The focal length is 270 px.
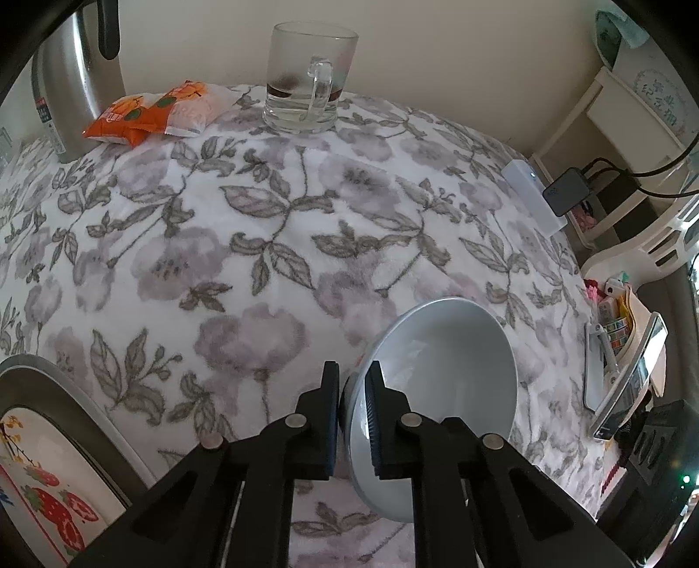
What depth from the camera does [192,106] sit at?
17.7 centimetres

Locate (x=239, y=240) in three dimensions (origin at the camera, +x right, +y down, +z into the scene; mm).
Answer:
(-77, -43, 176)

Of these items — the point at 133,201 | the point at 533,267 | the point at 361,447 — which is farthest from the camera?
the point at 533,267

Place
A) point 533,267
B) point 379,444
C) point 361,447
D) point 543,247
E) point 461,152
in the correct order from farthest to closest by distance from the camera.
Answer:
point 461,152 > point 543,247 > point 533,267 > point 361,447 > point 379,444

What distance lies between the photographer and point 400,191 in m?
0.229

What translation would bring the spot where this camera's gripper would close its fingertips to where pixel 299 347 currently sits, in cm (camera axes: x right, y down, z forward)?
(-3.0, -0.6, 3.0)

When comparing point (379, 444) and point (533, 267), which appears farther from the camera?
point (533, 267)

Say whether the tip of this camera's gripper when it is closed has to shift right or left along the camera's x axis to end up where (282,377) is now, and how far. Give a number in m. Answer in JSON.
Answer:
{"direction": "left", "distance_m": 0.039}

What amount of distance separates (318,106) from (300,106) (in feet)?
0.063

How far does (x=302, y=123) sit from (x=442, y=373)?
10.07 inches

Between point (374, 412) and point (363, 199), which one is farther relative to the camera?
point (363, 199)

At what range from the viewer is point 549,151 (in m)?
0.353

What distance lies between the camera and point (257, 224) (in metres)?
0.183

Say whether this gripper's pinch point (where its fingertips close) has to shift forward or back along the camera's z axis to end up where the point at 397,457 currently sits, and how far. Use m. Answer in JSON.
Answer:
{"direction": "back", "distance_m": 0.063}

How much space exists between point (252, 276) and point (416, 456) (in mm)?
145

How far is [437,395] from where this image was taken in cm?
15.4

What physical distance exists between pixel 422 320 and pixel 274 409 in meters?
0.098

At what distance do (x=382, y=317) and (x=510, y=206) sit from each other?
0.794 feet

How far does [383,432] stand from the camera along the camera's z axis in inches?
3.03

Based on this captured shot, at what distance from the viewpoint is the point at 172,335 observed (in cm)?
14.3

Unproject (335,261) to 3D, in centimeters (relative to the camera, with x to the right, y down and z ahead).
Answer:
(-0.9, -2.7, 18.7)

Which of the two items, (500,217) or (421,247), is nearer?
(421,247)

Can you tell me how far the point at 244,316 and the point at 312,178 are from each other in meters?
0.129

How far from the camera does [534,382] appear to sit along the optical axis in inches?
7.57

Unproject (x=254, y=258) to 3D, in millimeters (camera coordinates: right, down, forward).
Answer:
(-64, -29, 174)

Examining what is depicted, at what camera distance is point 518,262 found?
0.239m

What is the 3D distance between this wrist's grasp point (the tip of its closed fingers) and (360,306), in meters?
0.058
